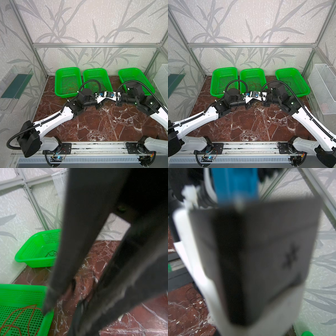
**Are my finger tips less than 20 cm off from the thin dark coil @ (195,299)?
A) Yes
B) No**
B

